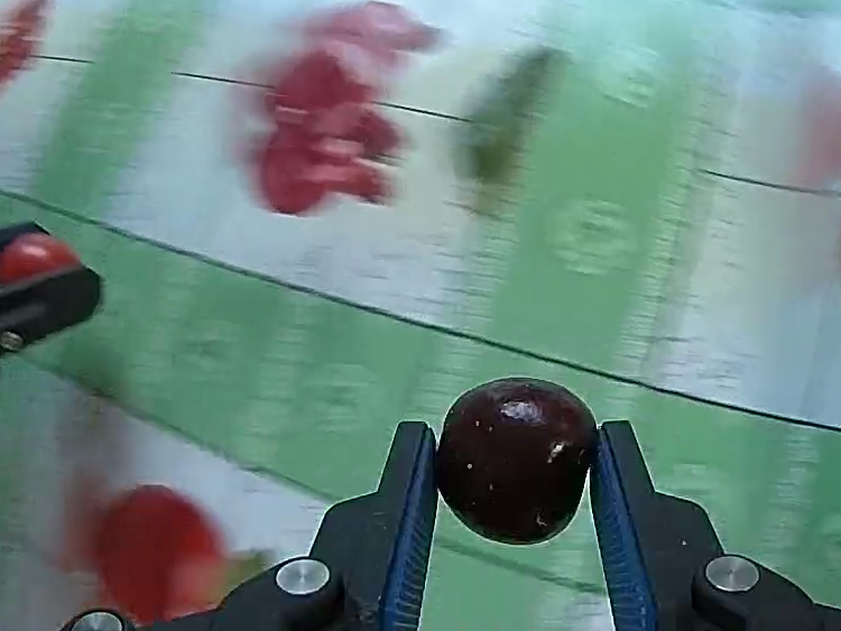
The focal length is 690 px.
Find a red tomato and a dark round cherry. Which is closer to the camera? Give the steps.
Red tomato: pixel (36, 254), depth ≈ 17.9 cm
Dark round cherry: pixel (516, 446), depth ≈ 11.0 cm
Compare the depths: 11.0 < 17.9
Closer to the camera: dark round cherry
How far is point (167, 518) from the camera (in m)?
0.199
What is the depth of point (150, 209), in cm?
23.6
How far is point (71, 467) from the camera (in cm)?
21.0
